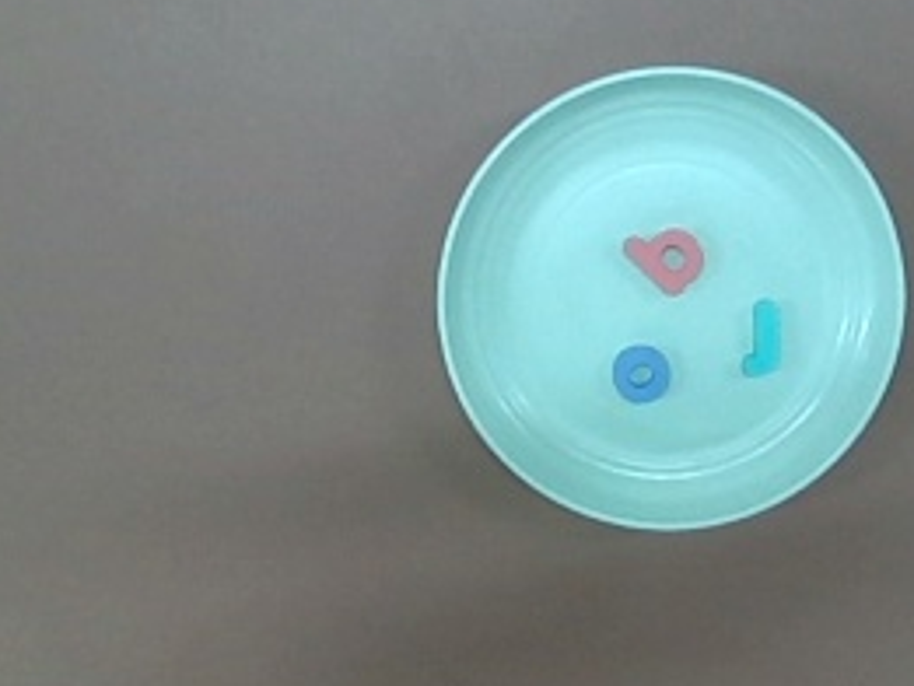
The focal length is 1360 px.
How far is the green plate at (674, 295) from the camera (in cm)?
57.5
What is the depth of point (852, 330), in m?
0.586
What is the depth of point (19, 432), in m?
0.615
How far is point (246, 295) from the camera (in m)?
0.601
